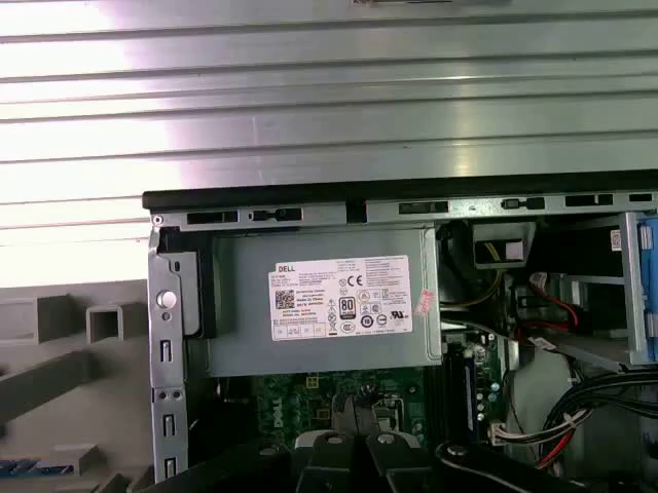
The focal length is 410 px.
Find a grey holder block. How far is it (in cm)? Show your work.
Pixel: (22, 312)
Opposite edges: (34, 298), (37, 343)
Size in the image = √((37 - 34)² + (343 - 298)²) = 45 px
True size ≈ 3.7 cm
Depth = focal length × true size / size in the image = 410 × 3.7 / 45 = 33.7 cm
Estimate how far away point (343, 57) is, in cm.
38.8
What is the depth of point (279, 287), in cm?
22.4
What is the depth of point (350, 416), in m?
0.360
